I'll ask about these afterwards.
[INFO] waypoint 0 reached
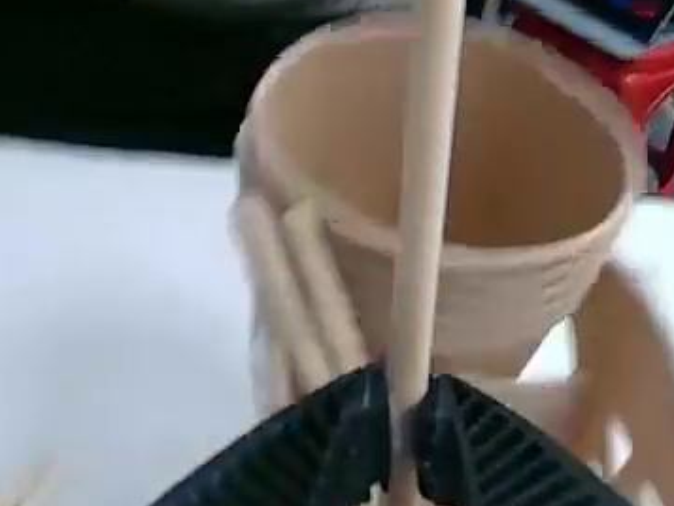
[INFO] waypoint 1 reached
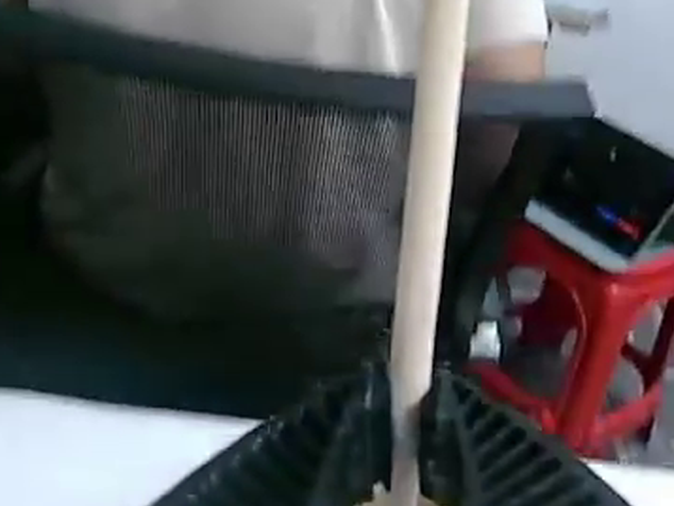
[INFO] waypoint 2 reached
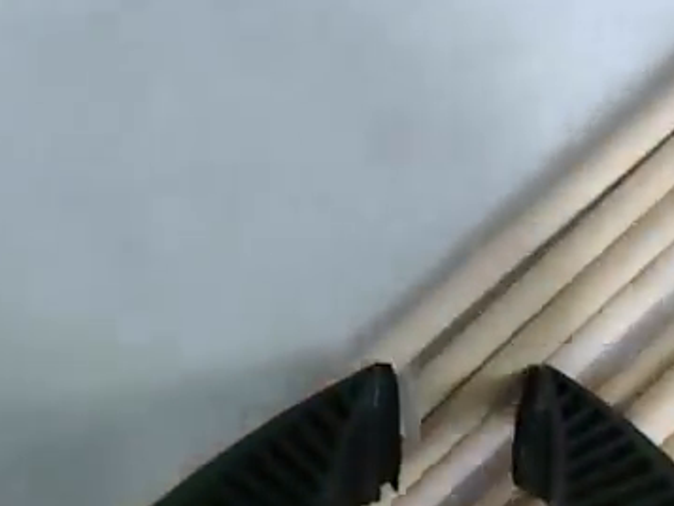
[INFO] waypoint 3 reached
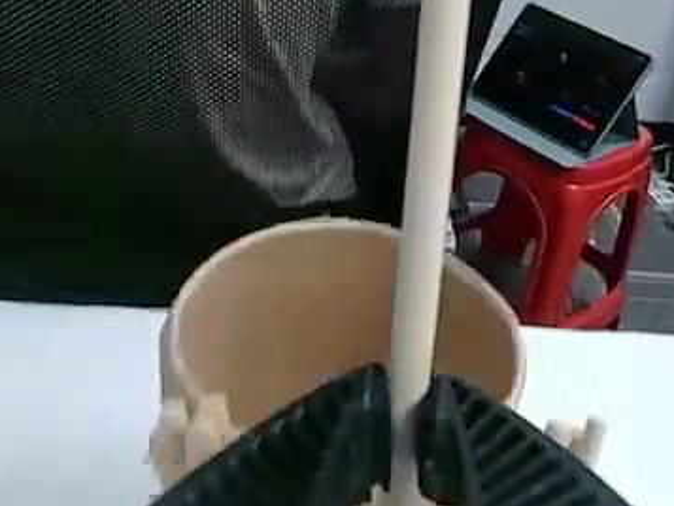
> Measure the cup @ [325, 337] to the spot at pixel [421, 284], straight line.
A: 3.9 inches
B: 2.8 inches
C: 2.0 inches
A
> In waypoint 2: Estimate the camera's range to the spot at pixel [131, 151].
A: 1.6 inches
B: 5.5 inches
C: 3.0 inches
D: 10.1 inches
B
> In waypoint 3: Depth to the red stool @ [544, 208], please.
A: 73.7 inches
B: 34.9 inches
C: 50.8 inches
C
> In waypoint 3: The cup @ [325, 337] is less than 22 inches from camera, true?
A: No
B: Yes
B
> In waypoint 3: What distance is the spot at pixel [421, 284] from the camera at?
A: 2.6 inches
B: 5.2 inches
B
